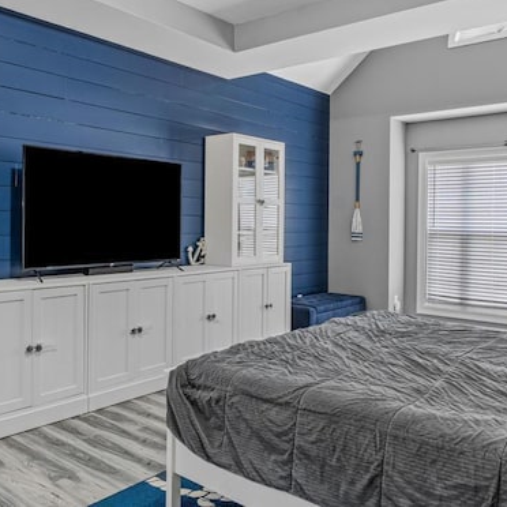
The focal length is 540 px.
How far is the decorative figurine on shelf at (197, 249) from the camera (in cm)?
453.5
